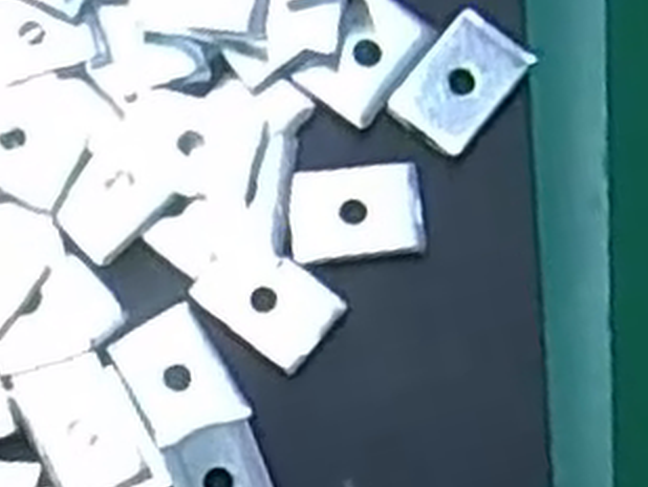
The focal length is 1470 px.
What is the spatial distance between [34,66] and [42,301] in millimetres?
51

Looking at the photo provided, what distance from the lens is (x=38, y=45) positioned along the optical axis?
1.020ft

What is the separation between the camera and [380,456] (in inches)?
12.02

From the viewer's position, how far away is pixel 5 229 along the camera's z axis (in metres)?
0.300

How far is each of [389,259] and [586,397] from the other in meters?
0.051

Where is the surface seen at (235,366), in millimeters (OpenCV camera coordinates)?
(-18, 26, 305)

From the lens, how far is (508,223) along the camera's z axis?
316 mm

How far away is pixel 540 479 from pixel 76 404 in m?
0.097

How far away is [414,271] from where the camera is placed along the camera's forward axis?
312 millimetres

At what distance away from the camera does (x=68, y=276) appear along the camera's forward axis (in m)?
0.302

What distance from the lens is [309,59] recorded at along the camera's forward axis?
0.316 meters

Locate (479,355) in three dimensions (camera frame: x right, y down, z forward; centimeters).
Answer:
(3.3, 2.4, 31.0)

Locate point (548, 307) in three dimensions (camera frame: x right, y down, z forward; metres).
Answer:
(0.048, 0.014, 0.314)

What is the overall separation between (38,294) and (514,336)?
0.328 feet

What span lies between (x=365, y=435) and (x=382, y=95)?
2.89 inches

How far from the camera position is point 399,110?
12.56 inches

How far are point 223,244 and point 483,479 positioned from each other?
0.239ft

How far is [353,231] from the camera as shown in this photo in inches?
12.21
